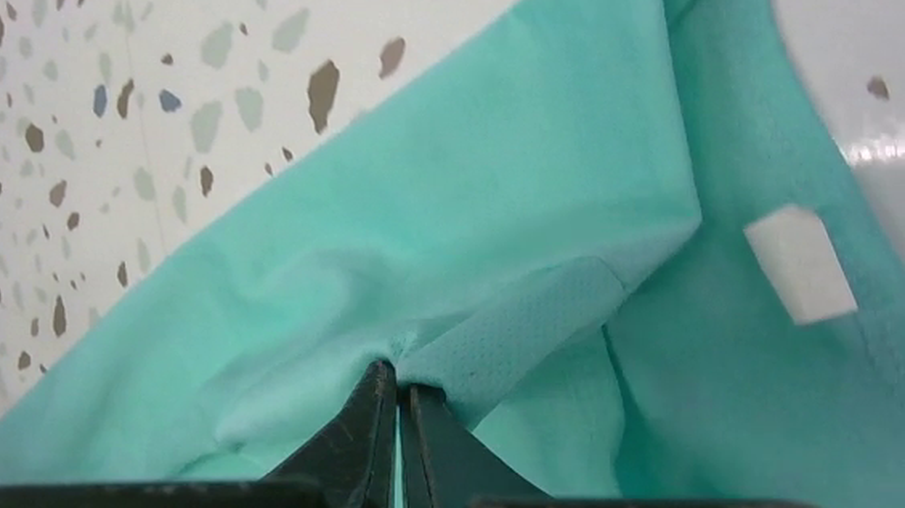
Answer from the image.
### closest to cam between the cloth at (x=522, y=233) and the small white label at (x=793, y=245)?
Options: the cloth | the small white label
the small white label

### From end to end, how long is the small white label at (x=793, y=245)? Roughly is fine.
3 centimeters

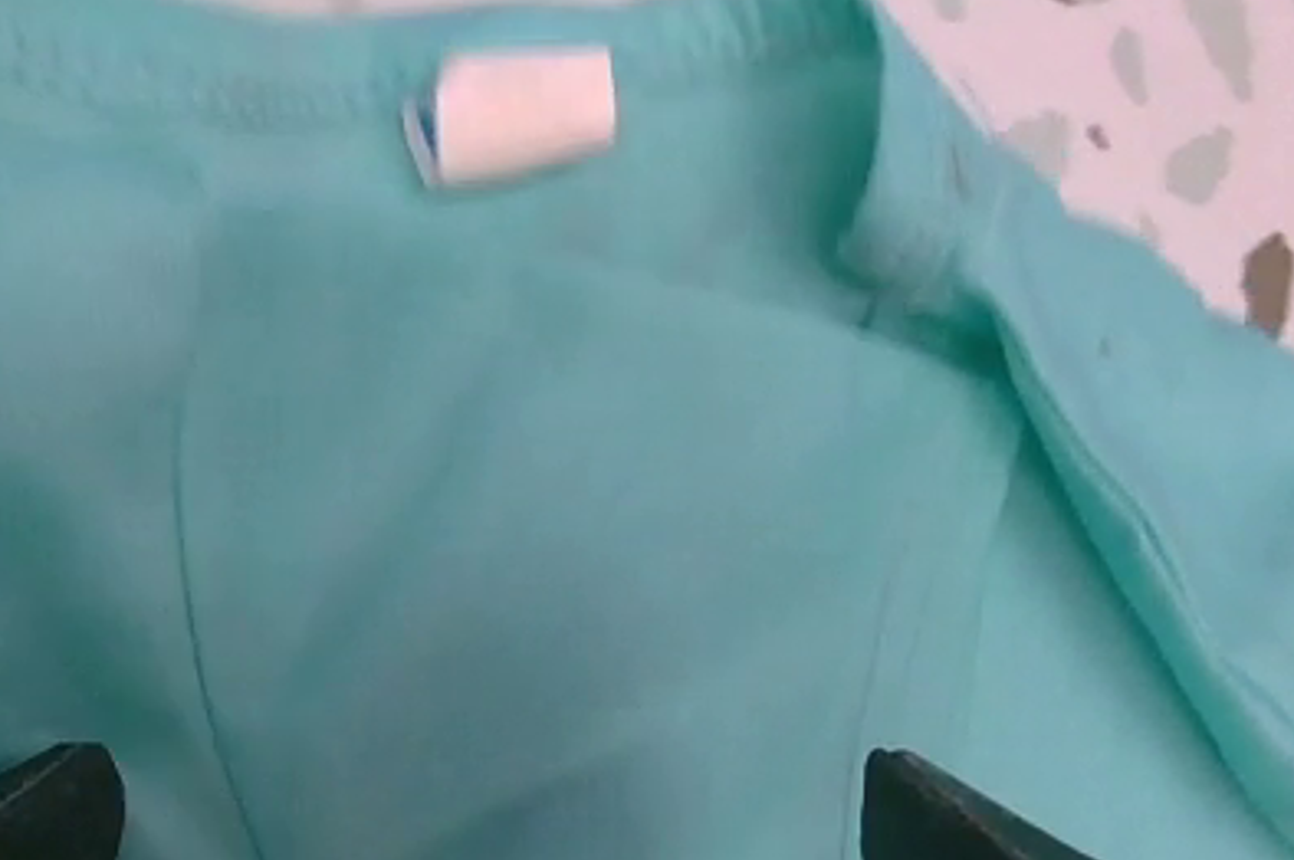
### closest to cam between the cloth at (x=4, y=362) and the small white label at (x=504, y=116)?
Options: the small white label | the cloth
the cloth

